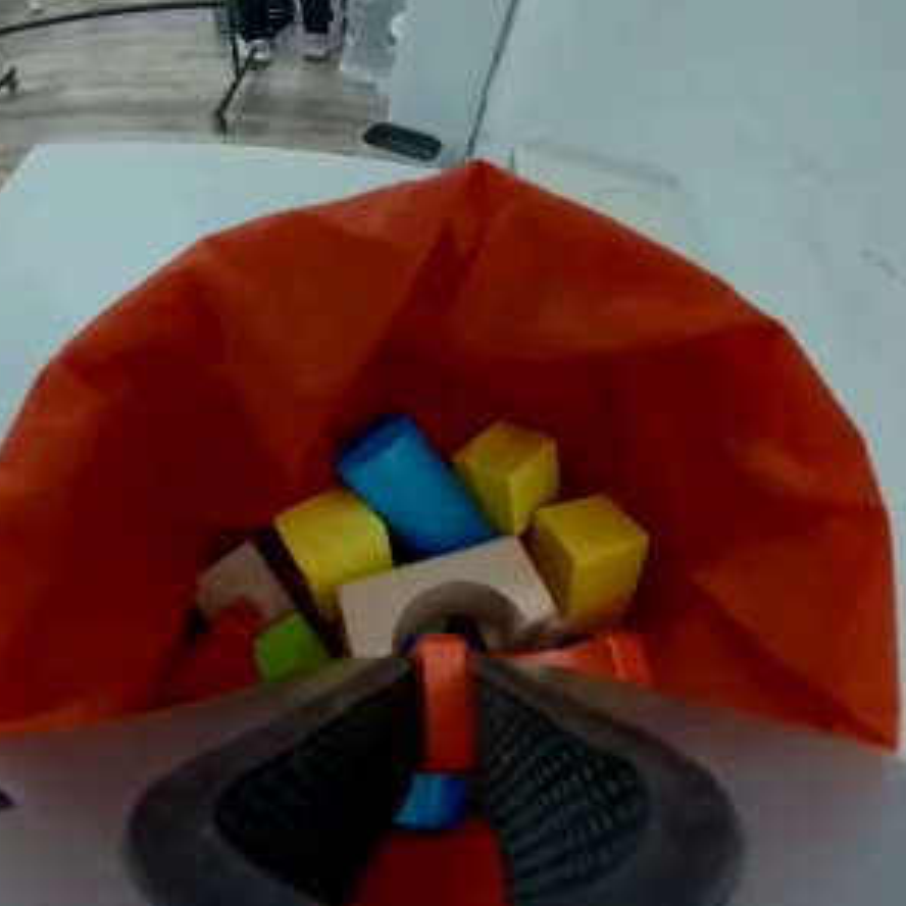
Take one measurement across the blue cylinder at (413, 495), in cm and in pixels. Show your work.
Physical size ≈ 2.7 cm
Edge pixels: (386, 519), (447, 468)
Apparent size = √((447 − 386)² + (519 − 468)²) = 80 px
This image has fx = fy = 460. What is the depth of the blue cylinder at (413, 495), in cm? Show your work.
Distance from the camera = focal length × physical size ÷ apparent size = 460 × 2.7 ÷ 80 = 15.5 cm
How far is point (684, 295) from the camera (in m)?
0.091
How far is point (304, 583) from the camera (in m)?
0.149
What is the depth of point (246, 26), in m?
1.415
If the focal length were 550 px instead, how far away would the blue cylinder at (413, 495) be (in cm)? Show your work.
Distance from the camera = focal length × physical size ÷ apparent size = 550 × 2.7 ÷ 80 = 18.6 cm
